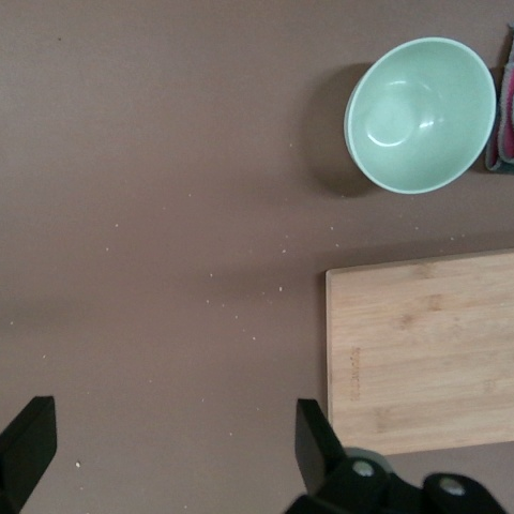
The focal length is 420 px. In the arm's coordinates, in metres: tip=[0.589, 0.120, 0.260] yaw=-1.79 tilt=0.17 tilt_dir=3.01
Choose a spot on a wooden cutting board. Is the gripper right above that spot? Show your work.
Wooden cutting board: at (436, 345)
Going straight down, the gripper lands at: (189, 245)
Gap right in the image ≈ 0.260 m
Gap up in the image ≈ -0.111 m
Image right, in the arm's axes = (cos(yaw), sin(yaw)) = (cos(-1.79), sin(-1.79)) = (-0.217, -0.976)
Image up, in the arm's axes = (-sin(yaw), cos(yaw)) = (0.976, -0.217)
Move = gap right * image right + gap up * image up = 0.260 * (-0.217, -0.976) + (-0.111) * (0.976, -0.217) = (-0.165, -0.230) m
New position = tip + move = (0.589, 0.120) + (-0.165, -0.230) = (0.424, -0.110) m
Distance to move = sqrt((-0.165)^2 + (-0.230)^2) = 0.283 m
Lined up (within 0.02 m)? 0.283 >= 0.02, so no
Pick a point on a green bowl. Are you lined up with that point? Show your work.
Green bowl: at (420, 115)
Going straight down, the gripper lands at: (189, 245)
Gap right in the image ≈ 0.207 m
Gap up in the image ≈ 0.121 m
Image right, in the arm's axes = (cos(yaw), sin(yaw)) = (cos(-1.79), sin(-1.79)) = (-0.217, -0.976)
Image up, in the arm's axes = (-sin(yaw), cos(yaw)) = (0.976, -0.217)
Move = gap right * image right + gap up * image up = 0.207 * (-0.217, -0.976) + 0.121 * (0.976, -0.217) = (0.073, -0.228) m
New position = tip + move = (0.589, 0.120) + (0.073, -0.228) = (0.662, -0.108) m
Distance to move = sqrt(0.073^2 + (-0.228)^2) = 0.239 m
Lined up (within 0.02 m)? 0.239 >= 0.02, so no
